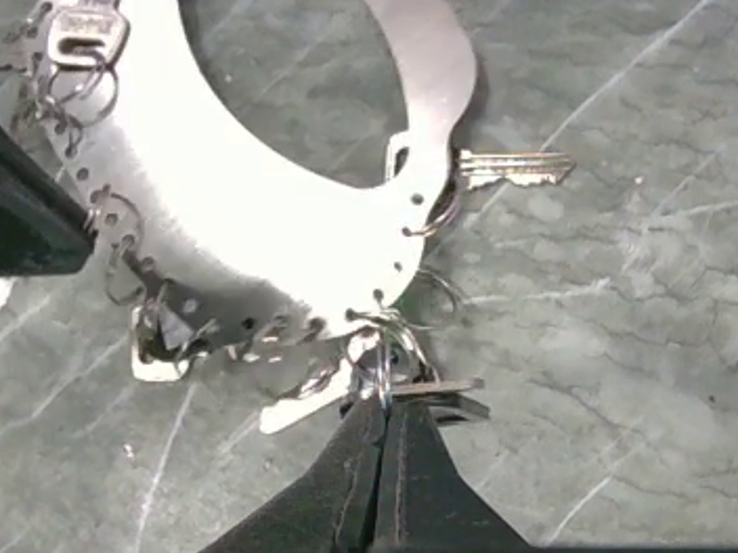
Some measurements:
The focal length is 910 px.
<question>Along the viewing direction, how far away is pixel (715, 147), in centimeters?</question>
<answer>about 22.9 centimeters</answer>
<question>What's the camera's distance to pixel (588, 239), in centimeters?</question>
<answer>about 23.7 centimeters</answer>
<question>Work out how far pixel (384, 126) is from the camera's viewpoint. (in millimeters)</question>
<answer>about 264 millimeters</answer>
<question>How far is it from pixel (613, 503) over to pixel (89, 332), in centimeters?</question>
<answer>about 16.7 centimeters</answer>
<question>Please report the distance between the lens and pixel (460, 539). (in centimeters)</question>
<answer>about 8.5 centimeters</answer>
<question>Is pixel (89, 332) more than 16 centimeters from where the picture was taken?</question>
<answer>yes</answer>
